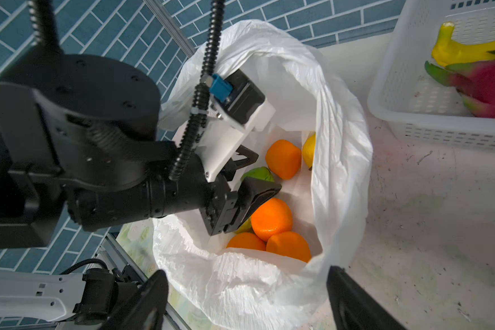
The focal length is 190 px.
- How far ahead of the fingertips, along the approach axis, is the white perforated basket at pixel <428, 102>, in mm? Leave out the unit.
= 277
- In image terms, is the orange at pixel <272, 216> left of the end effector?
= No
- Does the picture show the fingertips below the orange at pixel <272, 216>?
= Yes
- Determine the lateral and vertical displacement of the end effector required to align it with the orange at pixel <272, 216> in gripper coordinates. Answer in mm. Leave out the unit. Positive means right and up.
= +45, -100
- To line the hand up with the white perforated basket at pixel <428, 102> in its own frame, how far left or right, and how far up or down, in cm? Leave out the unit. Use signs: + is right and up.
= +32.2, +3.6
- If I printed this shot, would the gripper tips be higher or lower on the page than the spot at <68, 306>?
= Higher
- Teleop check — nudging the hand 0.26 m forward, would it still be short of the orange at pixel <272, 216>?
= No
